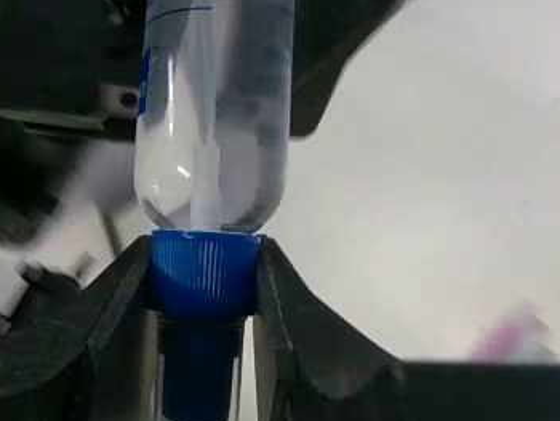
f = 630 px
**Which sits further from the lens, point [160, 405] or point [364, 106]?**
Of point [364, 106] and point [160, 405], the camera is farther from point [364, 106].

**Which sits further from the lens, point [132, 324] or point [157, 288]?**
Of point [157, 288] and point [132, 324], the camera is farther from point [157, 288].

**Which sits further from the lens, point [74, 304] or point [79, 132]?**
Of point [79, 132] and point [74, 304], the camera is farther from point [79, 132].

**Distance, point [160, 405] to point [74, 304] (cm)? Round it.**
In the real scene, point [160, 405] and point [74, 304] are separated by 3cm, point to point.

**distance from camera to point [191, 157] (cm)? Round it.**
The depth of point [191, 157] is 13cm.

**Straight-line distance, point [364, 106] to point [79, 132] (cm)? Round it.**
The segment joining point [364, 106] and point [79, 132] has a length of 54cm.

